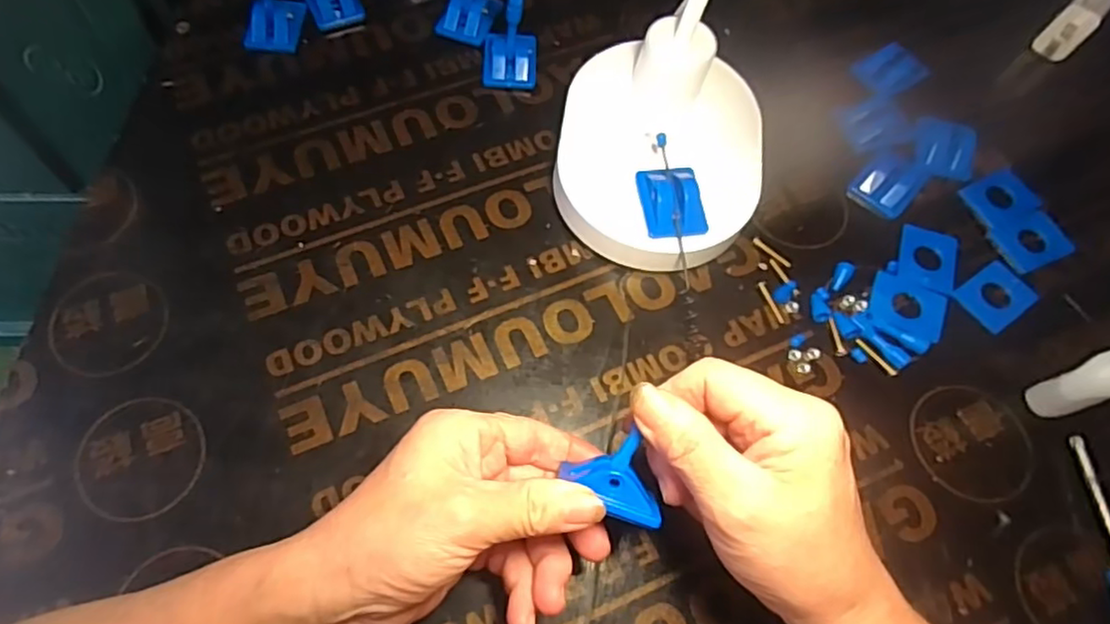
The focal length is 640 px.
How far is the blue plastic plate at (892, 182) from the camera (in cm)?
39.4
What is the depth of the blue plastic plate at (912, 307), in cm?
36.3
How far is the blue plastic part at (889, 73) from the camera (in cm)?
42.8
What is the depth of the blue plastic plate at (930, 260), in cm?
37.8
